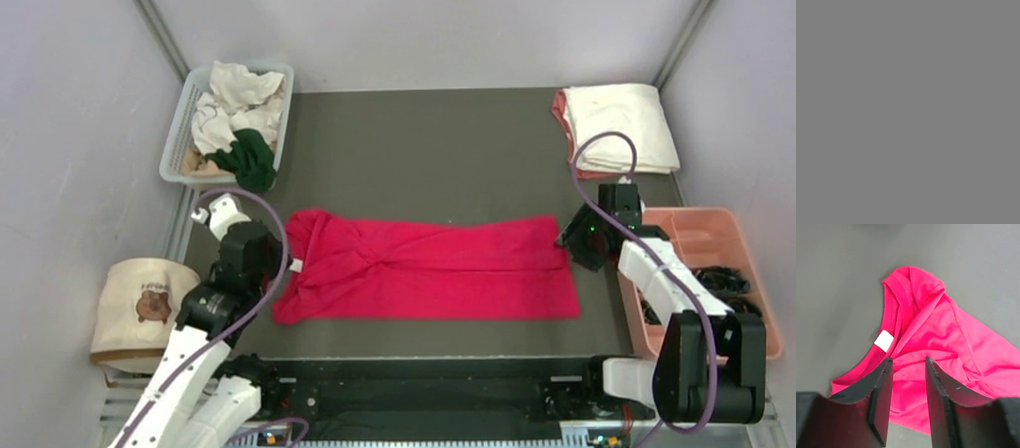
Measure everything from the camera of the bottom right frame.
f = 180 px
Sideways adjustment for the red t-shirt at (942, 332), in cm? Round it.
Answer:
right by 6
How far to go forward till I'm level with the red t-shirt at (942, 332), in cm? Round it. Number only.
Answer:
13
